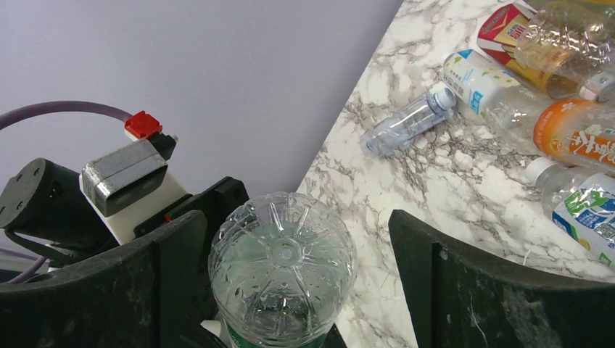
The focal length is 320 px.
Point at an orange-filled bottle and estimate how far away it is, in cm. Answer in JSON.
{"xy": [575, 125], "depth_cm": 30.3}
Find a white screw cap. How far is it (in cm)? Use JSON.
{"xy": [541, 163], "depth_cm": 33.9}
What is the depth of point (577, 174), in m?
0.296
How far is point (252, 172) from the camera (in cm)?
83.5
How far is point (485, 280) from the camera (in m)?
0.070
